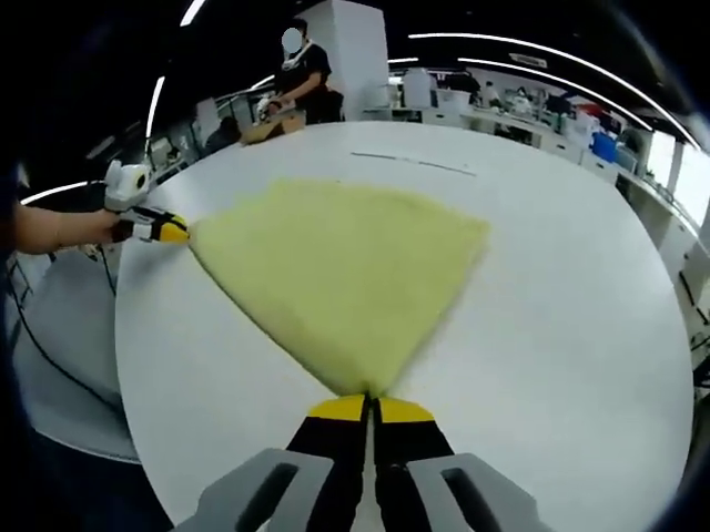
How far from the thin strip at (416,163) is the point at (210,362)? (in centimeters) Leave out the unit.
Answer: 44.2
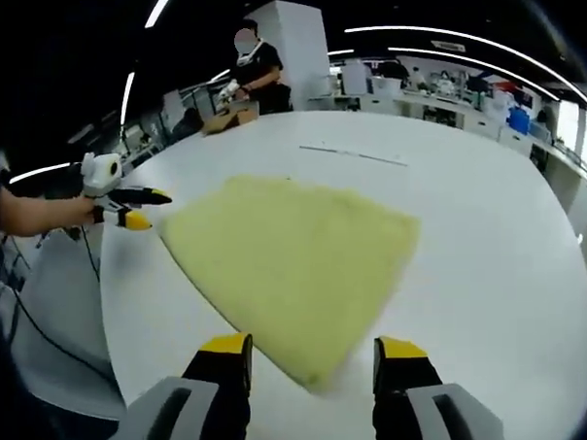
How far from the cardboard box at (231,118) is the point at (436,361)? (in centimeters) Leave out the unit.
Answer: 136.2
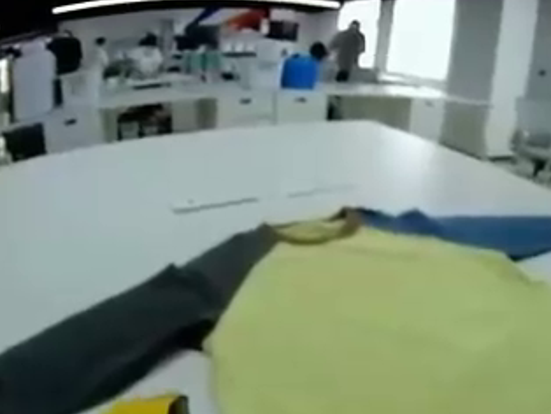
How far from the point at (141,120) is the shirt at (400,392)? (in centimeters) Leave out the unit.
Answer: 495.1
